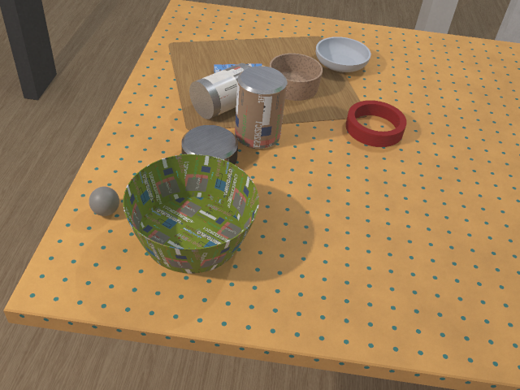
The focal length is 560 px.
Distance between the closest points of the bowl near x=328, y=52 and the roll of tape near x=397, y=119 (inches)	4.0
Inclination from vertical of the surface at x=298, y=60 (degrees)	3
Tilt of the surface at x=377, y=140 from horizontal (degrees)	90
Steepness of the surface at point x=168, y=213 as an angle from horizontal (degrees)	0
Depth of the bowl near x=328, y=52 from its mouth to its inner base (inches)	1.0
